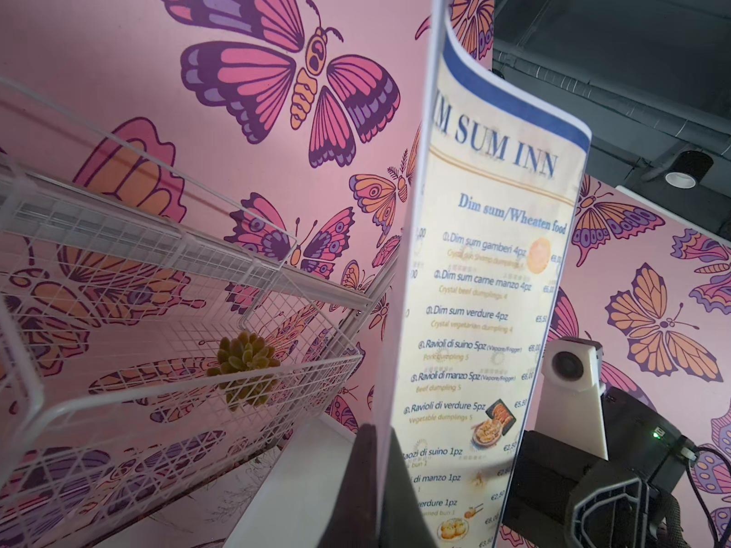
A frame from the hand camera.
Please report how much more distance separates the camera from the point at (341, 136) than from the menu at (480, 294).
approximately 28.5 cm
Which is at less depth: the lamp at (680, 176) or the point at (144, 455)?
the point at (144, 455)
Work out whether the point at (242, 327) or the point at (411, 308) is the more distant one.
the point at (242, 327)
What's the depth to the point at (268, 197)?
approximately 37.3 cm
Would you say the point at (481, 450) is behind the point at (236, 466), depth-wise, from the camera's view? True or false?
false
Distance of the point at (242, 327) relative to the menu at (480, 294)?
approximately 41.6 cm
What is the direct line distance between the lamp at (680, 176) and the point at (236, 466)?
approximately 250.3 cm
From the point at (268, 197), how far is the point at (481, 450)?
approximately 32.7 cm
